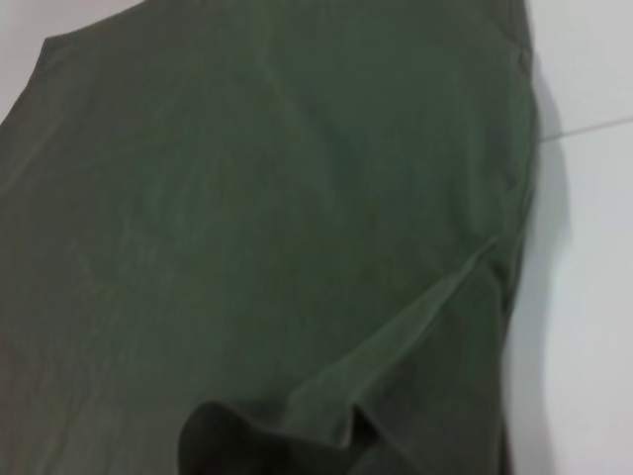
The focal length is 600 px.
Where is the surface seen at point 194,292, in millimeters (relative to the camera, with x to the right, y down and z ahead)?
(-77, 32, 360)

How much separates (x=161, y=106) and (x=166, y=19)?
6.04 inches

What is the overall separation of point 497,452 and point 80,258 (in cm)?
31.6

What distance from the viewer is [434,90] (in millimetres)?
378

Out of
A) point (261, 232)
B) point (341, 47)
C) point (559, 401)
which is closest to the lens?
point (559, 401)

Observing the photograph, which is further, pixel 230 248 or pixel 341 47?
pixel 341 47

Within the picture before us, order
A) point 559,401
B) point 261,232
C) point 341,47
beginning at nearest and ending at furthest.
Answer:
point 559,401, point 261,232, point 341,47

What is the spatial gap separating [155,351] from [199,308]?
3.4cm

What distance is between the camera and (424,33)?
418mm

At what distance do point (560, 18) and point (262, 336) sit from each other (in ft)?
0.86

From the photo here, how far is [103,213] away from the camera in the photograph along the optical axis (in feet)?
1.48

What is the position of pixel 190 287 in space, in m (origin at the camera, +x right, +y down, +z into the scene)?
(-0.080, 0.029, 0.364)

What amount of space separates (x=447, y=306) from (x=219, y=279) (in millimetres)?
144

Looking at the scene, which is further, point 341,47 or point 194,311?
point 341,47

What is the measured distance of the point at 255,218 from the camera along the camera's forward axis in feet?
1.23

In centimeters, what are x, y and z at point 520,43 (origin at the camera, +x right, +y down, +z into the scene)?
(12.1, -12.1, 37.1)

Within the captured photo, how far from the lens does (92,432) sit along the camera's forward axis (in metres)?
0.33

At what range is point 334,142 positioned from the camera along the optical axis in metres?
0.39

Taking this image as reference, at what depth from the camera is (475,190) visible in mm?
313

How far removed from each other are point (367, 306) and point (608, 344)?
10.9 cm

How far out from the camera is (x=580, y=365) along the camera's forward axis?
24.4 centimetres

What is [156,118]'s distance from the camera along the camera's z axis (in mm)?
504

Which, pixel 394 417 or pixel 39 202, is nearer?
pixel 394 417
